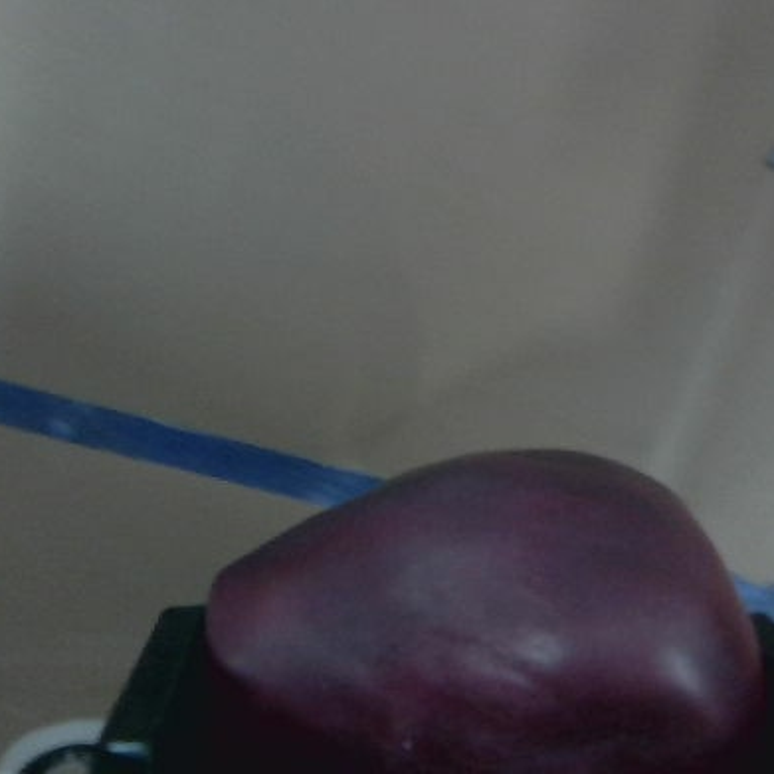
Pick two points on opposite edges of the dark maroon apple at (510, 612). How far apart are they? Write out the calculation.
Actual size ≈ 8.1 cm
Edge pixels: (208, 612), (743, 612)
Size in pixels = 743 − 208 = 535 px
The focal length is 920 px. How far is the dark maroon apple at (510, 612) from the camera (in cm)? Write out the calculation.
Distance = focal length × actual size / size in pixels = 920 × 8.1 / 535 = 13.9 cm
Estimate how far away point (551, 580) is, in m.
0.13
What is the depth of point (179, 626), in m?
0.14
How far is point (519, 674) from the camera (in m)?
0.13
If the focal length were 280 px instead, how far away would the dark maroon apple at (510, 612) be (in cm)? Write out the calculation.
Distance = focal length × actual size / size in pixels = 280 × 8.1 / 535 = 4.2 cm
